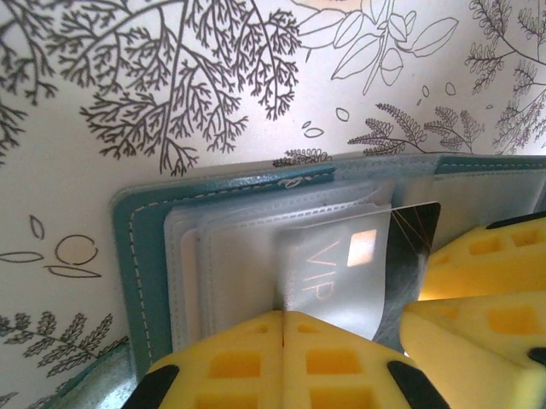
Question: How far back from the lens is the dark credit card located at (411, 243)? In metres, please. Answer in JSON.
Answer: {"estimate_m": 0.108}

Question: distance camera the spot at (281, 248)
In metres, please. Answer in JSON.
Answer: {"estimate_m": 0.085}

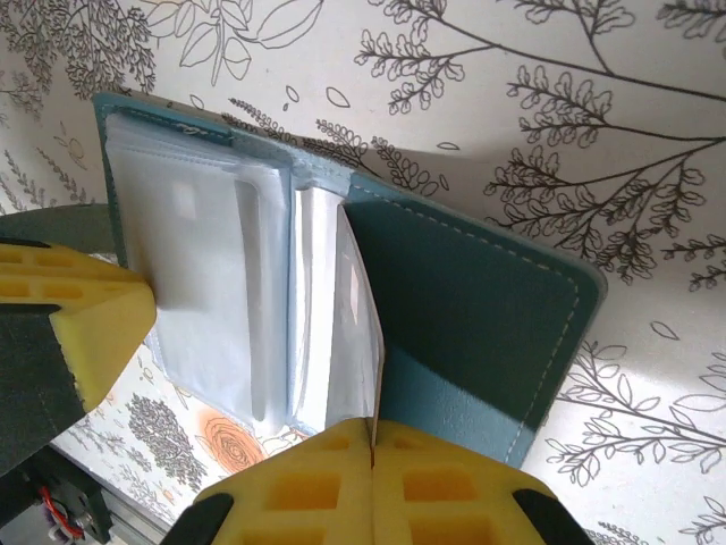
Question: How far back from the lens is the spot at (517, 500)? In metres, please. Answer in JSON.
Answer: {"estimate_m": 0.060}

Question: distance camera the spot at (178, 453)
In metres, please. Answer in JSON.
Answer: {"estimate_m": 0.231}

